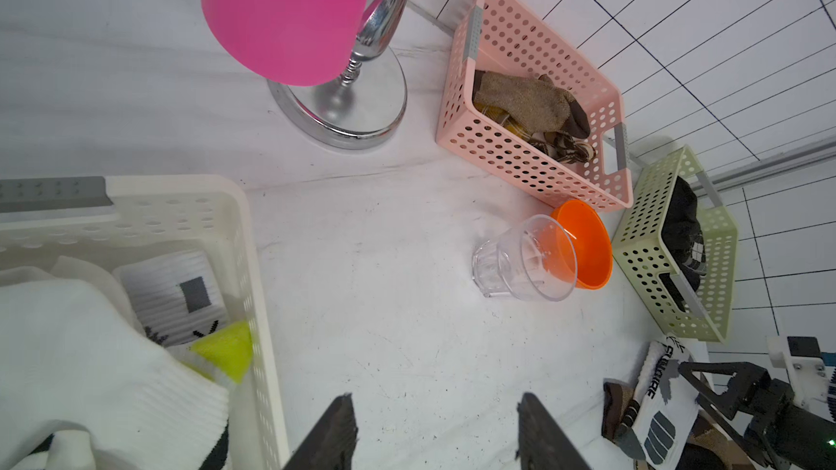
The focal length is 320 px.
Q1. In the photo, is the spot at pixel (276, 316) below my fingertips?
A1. no

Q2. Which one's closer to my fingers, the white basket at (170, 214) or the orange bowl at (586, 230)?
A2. white basket

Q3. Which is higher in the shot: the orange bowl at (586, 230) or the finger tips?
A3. the orange bowl at (586, 230)

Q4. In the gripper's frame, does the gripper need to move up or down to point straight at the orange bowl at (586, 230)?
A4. down

